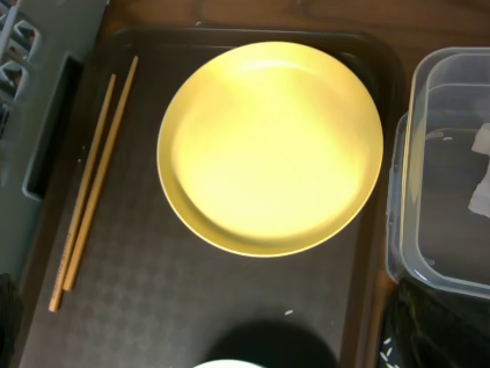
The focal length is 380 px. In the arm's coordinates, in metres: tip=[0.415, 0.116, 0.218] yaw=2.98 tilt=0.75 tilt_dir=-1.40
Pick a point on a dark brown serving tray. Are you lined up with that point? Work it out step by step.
Dark brown serving tray: pixel (165, 295)
Going straight down, the gripper lands at: (284, 288)
Offset right in the image: about -0.101 m
Offset up in the image: about -0.006 m
Image right, in the arm's axes = (cos(yaw), sin(yaw)) = (cos(2.98), sin(2.98)) = (-0.987, 0.161)
Image up, in the arm's axes = (-sin(yaw), cos(yaw)) = (-0.161, -0.987)
Move = offset right * image right + offset up * image up = -0.101 * (-0.987, 0.161) + (-0.006) * (-0.161, -0.987) = (0.101, -0.010) m
Target = tip + move = (0.415, 0.116) + (0.101, -0.010) = (0.516, 0.106) m
Length of the move = sqrt(0.101^2 + (-0.010)^2) = 0.101 m
Lined up (within 0.02 m)? 0.101 >= 0.02, so no
